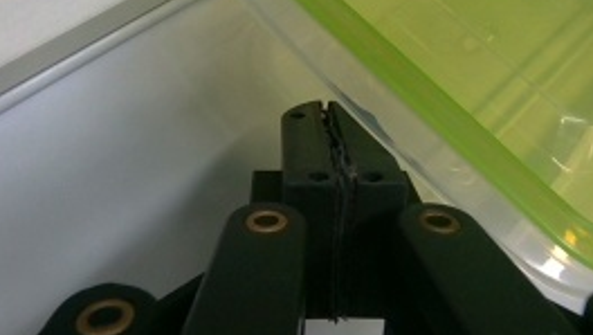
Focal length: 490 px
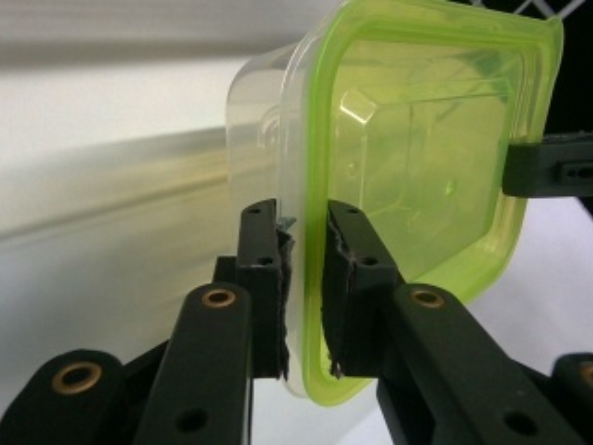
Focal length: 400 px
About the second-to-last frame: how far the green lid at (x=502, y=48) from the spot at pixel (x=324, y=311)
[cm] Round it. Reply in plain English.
The distance separating the green lid at (x=502, y=48) and the spot at pixel (x=324, y=311) is roughly 11 centimeters.
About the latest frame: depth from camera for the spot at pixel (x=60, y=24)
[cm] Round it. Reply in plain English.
As far as I can tell, the spot at pixel (x=60, y=24) is 20 centimeters from the camera.
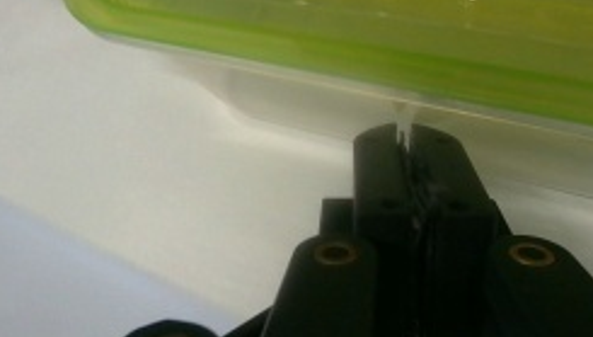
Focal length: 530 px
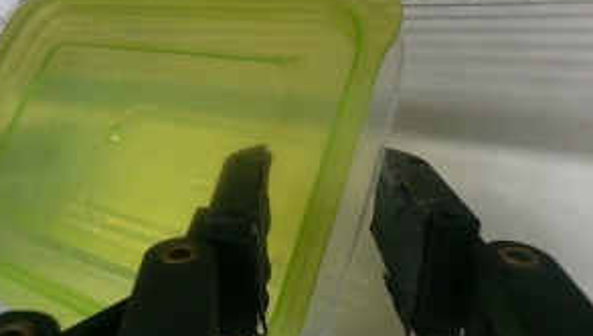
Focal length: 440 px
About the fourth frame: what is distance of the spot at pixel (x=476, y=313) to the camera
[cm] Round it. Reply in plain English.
In camera coordinates, the spot at pixel (x=476, y=313) has a depth of 7 centimeters.
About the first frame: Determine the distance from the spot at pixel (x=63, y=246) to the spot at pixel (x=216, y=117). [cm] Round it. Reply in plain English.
The 3D distance between the spot at pixel (x=63, y=246) and the spot at pixel (x=216, y=117) comes to 5 centimeters.
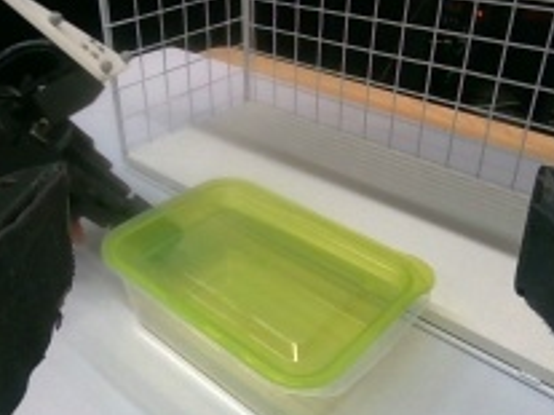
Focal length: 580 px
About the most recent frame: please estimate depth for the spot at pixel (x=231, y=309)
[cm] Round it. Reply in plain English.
Along the camera's viewing axis, the spot at pixel (x=231, y=309) is 32 centimeters out.
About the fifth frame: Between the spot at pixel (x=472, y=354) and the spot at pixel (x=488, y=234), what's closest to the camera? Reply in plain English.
Of the two, the spot at pixel (x=472, y=354) and the spot at pixel (x=488, y=234), the one nearest the camera is the spot at pixel (x=472, y=354).
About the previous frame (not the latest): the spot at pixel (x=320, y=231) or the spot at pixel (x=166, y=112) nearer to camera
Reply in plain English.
Between the spot at pixel (x=320, y=231) and the spot at pixel (x=166, y=112), the one that comes first in depth is the spot at pixel (x=320, y=231).
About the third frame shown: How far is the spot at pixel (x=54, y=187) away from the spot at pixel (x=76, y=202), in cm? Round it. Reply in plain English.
The distance of the spot at pixel (x=54, y=187) from the spot at pixel (x=76, y=202) is about 1 centimeter.
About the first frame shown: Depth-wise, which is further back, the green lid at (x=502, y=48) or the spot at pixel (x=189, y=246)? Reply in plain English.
Comparing how far the green lid at (x=502, y=48) and the spot at pixel (x=189, y=246) are from the camera, the farther is the green lid at (x=502, y=48).
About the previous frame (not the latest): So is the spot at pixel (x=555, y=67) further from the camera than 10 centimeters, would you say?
yes
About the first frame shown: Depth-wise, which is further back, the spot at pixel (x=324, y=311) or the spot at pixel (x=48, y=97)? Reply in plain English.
Of the spot at pixel (x=324, y=311) and the spot at pixel (x=48, y=97), the one with the larger depth is the spot at pixel (x=48, y=97).
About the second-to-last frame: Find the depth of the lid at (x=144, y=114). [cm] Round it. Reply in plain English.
The lid at (x=144, y=114) has a depth from the camera of 18 centimeters.
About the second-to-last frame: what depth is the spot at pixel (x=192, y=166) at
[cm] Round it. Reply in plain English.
The camera sees the spot at pixel (x=192, y=166) at a depth of 17 centimeters.
